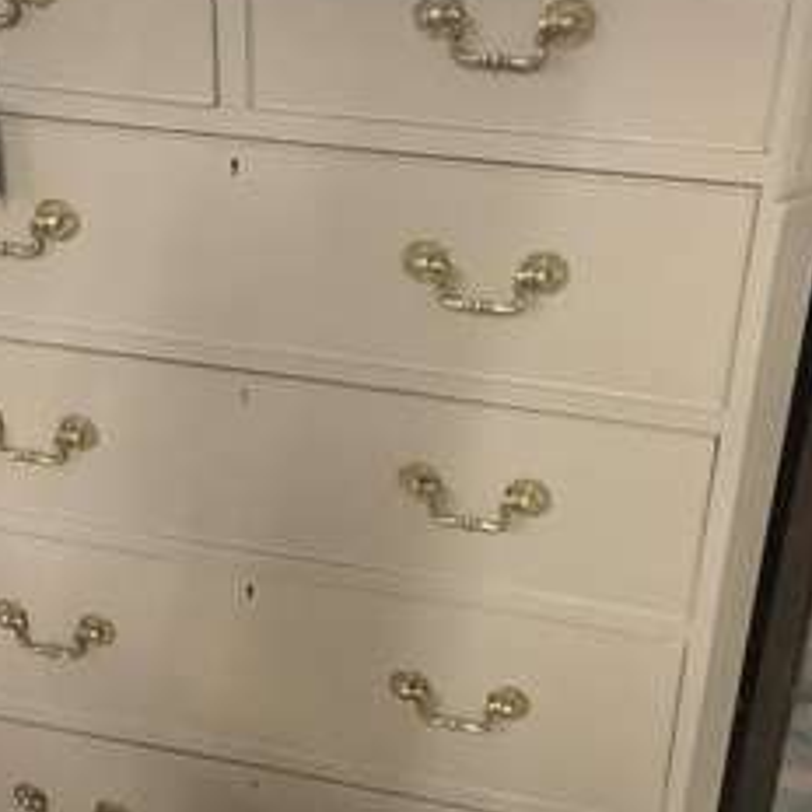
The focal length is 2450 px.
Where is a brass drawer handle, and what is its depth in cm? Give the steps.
Position in the image: (495, 61)
Edge pixels: (418, 26), (593, 33)
Size in pixels = √((593 - 418)² + (33 - 26)²) = 175 px
Real size ≈ 12.0 cm
Depth = focal length · real size / size in pixels = 2450 · 12.0 / 175 = 168.0 cm
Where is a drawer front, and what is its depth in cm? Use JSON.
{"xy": [288, 246], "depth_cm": 181.2}
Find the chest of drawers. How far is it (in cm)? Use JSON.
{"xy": [316, 313], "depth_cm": 183.5}
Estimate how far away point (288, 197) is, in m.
1.793
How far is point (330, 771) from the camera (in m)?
2.061
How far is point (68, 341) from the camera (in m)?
1.905
